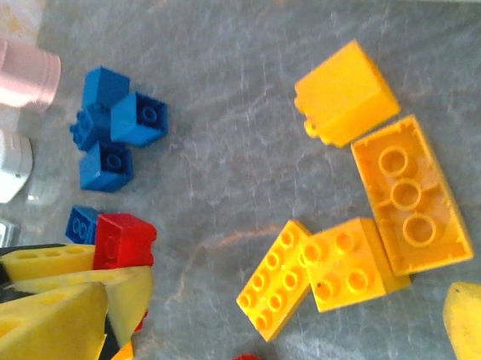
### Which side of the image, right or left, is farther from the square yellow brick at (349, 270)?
left

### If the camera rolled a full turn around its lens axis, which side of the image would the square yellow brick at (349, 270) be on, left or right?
right

